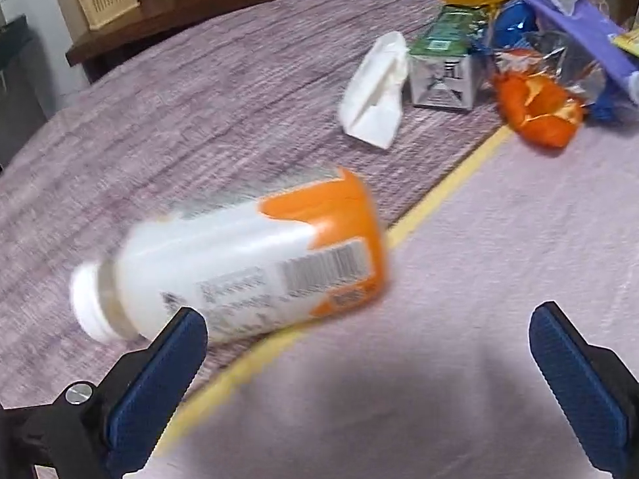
Question: Which direction, right or left, gets the purple bag @ (591, 41) over to the orange label @ (235, 266)?
Answer: left

Question: Left or right: which way does the orange label @ (235, 266) travel to reach the white tissue @ (373, 91) in this shot?
Answer: right

Question: Does the silver carton @ (442, 68) appear to the left or to the right of the purple bag @ (591, 41) in the frame?
Answer: left

Question: camera-relative depth of the white tissue @ (373, 91) versus the orange label @ (235, 266): farther or closer?
Answer: farther

Question: Is the orange label @ (235, 266) over 10 centimeters across? Yes or no?
Answer: No

Question: Is the width of the white tissue @ (373, 91) smaller than 1.8 centimeters? Yes or no?
Answer: No

